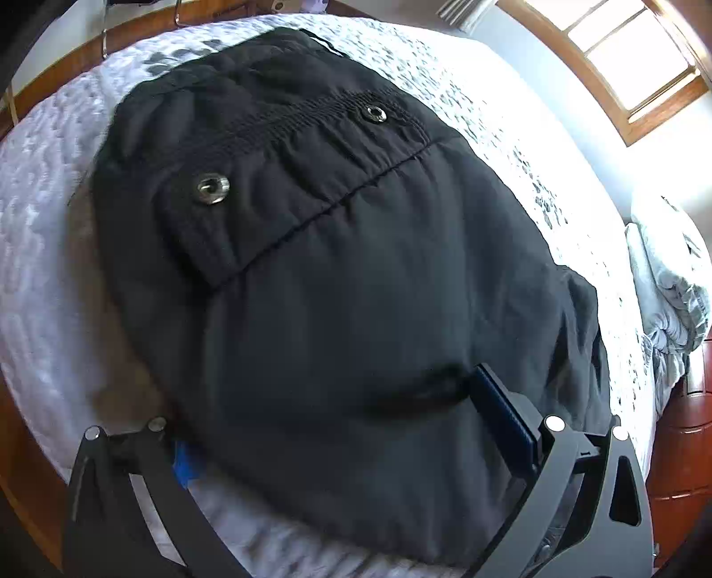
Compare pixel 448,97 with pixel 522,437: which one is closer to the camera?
Pixel 522,437
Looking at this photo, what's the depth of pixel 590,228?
55.9 cm
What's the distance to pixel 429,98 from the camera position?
32.0 cm
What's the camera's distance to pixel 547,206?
38.9 cm
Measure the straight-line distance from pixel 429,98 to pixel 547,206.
27.5 cm
